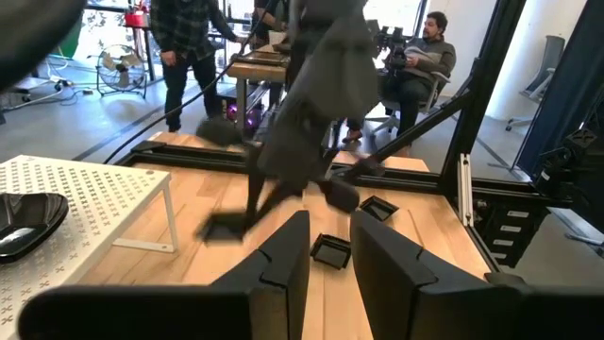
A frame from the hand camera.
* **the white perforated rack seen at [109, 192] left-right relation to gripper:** Left
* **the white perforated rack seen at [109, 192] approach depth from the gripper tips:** 240 millimetres
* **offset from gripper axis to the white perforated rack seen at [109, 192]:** 246 millimetres to the left, 92 millimetres down
